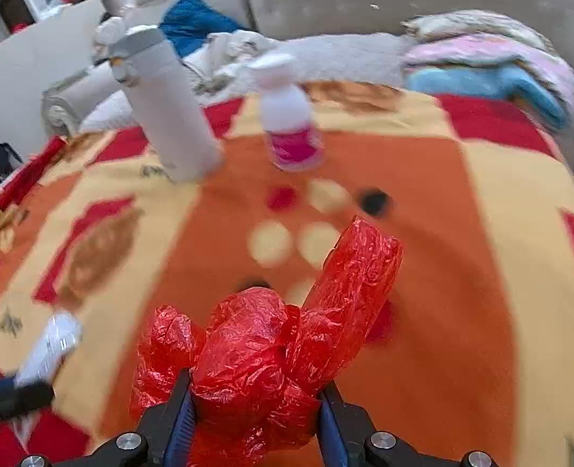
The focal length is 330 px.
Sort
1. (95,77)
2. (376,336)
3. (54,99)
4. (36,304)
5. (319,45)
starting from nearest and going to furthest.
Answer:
(376,336) → (36,304) → (319,45) → (54,99) → (95,77)

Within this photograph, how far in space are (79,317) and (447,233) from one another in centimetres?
30.3

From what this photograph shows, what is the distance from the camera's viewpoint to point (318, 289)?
0.107m

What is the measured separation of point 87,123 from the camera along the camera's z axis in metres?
1.296

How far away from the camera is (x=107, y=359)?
0.202m

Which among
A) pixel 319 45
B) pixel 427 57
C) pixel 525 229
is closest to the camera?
pixel 525 229

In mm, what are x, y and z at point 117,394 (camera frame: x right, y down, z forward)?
(-112, 104, 180)

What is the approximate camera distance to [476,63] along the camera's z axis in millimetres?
654

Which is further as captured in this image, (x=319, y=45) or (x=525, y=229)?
(x=319, y=45)

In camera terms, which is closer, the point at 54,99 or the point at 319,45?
the point at 319,45

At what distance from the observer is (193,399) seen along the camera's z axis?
0.288 feet

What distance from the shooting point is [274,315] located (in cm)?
10.0

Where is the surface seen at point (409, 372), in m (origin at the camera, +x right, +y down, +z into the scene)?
(0.066, 0.069, 0.155)

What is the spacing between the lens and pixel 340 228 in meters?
0.241

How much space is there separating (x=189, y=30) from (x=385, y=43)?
0.963m

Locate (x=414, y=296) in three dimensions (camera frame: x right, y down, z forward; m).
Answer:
(0.077, 0.035, 0.186)

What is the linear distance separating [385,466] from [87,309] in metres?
0.270

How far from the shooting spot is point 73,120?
1.364 meters

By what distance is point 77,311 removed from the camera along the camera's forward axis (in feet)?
0.807

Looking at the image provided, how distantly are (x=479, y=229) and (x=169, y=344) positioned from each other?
0.707 feet

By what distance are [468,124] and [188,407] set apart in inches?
14.94

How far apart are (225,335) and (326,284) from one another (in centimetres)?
3.6

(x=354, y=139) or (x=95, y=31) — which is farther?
(x=95, y=31)
